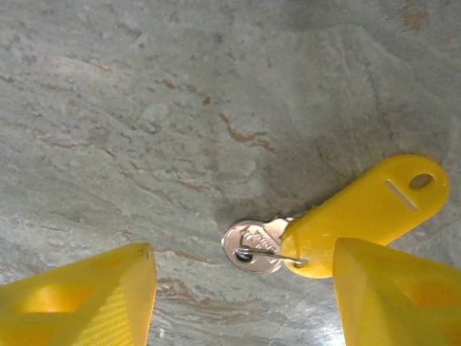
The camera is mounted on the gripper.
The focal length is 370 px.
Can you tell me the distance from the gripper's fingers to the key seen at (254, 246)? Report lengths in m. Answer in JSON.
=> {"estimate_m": 0.014}
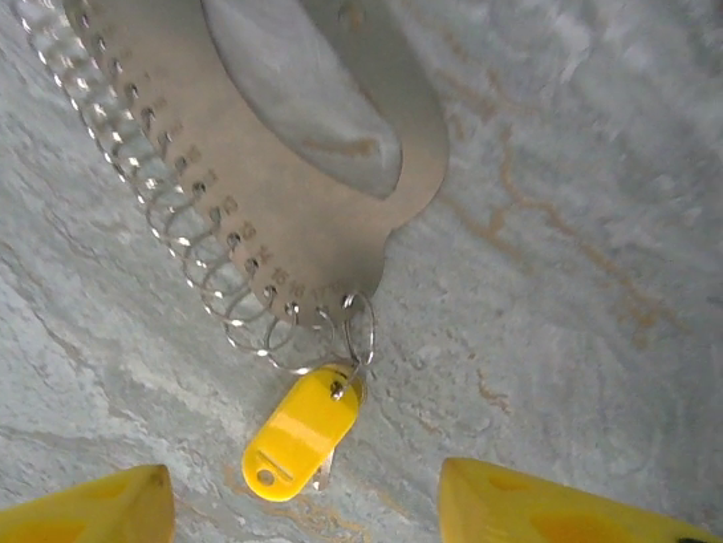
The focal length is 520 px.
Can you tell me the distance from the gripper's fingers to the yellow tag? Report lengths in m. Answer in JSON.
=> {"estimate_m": 0.071}
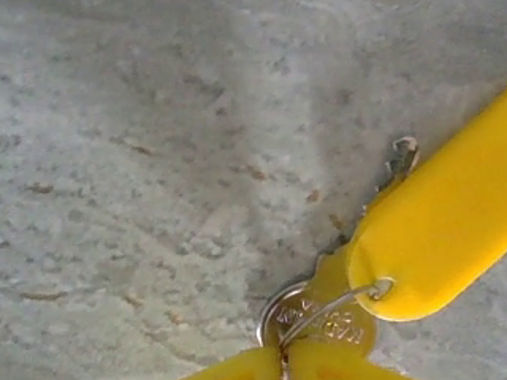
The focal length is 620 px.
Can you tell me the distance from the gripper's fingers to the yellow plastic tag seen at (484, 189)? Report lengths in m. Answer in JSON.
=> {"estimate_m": 0.041}
